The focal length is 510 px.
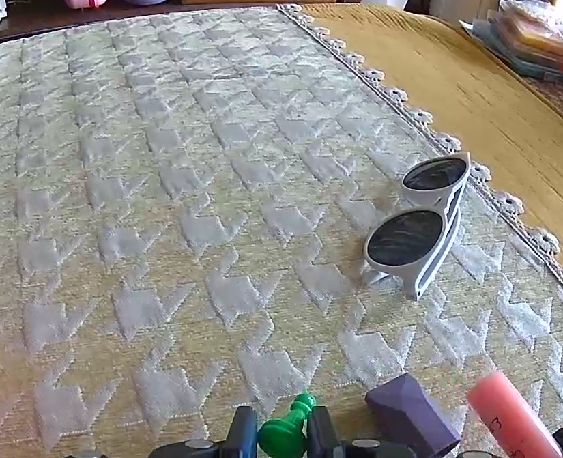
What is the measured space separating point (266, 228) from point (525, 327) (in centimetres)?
14.1

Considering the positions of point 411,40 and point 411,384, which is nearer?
point 411,384

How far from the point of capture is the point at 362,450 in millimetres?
94

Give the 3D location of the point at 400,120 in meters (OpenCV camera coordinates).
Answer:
(0.087, -0.081, 0.365)

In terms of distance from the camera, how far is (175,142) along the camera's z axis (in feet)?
1.04

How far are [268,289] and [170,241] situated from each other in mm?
57

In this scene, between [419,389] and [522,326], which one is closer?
[419,389]

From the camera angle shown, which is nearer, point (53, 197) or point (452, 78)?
point (53, 197)

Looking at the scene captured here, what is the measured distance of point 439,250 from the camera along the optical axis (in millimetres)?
232

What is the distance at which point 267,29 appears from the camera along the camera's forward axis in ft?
1.56

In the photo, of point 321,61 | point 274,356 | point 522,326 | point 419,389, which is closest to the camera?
point 419,389

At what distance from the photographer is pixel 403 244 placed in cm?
24.5

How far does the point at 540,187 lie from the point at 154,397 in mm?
287

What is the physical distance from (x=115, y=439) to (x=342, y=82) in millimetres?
320

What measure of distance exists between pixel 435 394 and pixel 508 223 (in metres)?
0.14

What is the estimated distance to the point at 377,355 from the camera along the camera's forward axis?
0.21 metres

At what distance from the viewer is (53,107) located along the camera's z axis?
0.34 metres

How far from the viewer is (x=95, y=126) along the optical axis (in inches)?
12.82

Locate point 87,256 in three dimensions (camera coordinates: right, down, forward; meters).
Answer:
(-0.096, 0.012, 0.239)

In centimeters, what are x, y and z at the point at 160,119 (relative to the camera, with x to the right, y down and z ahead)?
(-8.1, -7.5, 33.6)

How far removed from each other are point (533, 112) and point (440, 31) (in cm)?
17.2

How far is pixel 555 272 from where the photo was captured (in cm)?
26.1

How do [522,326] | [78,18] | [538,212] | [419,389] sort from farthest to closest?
[78,18], [538,212], [522,326], [419,389]
